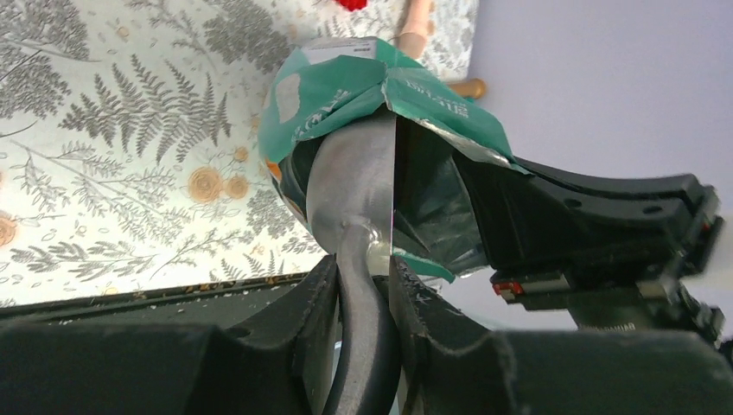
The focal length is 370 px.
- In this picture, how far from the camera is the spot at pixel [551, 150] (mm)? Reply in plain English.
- Approximately 835 mm.
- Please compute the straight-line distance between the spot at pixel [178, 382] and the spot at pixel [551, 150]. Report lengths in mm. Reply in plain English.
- It comes to 923 mm.
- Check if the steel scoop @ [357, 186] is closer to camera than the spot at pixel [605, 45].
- Yes
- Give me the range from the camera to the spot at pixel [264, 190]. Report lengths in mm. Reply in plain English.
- About 478 mm.
